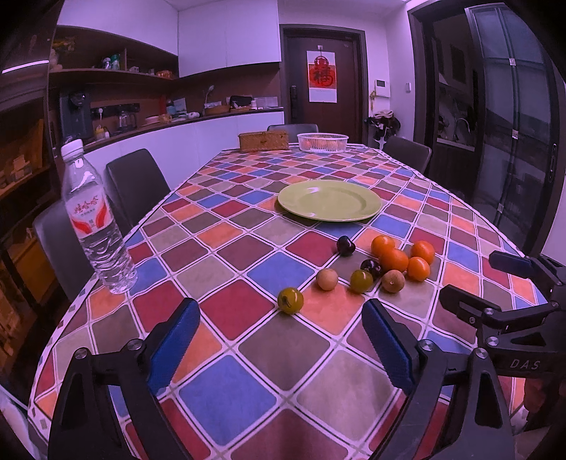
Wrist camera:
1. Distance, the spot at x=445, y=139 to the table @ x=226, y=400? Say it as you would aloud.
two hundred eighty-eight centimetres
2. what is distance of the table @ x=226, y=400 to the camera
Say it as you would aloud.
fifteen centimetres
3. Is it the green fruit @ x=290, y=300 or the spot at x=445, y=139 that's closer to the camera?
the green fruit @ x=290, y=300
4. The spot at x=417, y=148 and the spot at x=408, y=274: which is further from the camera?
the spot at x=417, y=148
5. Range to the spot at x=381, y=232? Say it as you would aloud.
thirty-six centimetres
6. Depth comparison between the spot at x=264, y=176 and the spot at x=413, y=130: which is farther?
the spot at x=413, y=130
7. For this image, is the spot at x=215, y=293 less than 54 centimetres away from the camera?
yep
